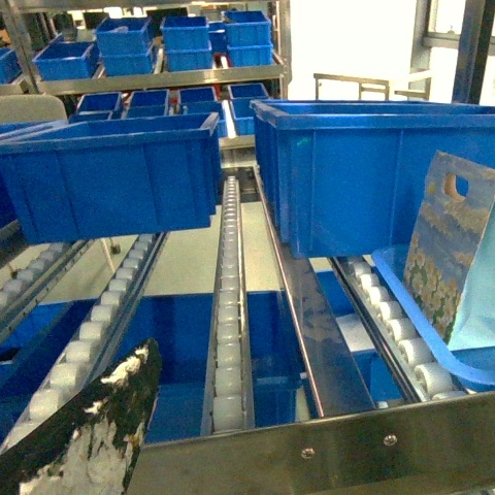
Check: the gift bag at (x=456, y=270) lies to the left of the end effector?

No

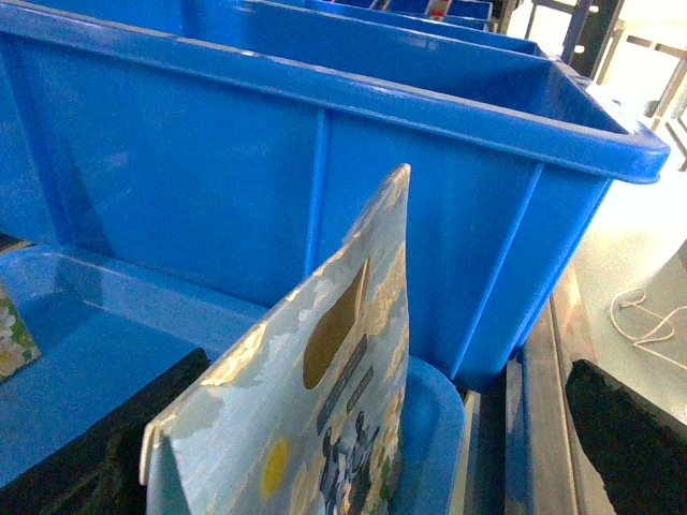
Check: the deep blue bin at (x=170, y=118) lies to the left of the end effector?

Yes

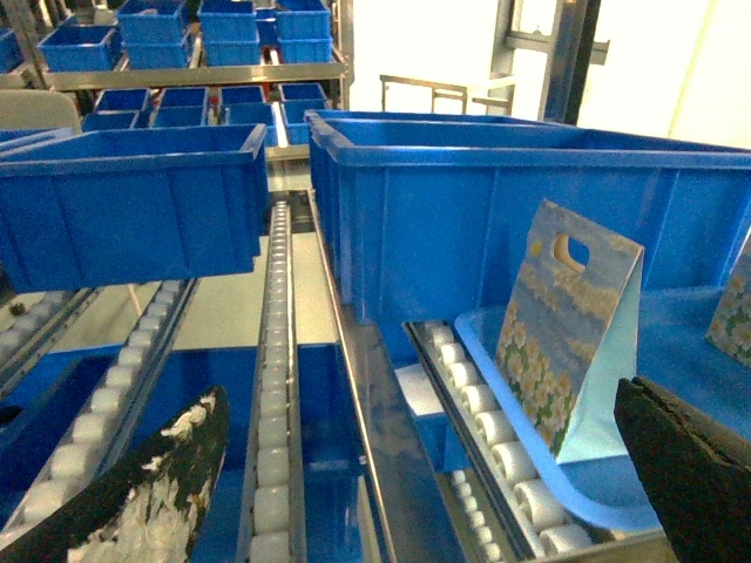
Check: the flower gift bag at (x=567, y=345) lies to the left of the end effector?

No

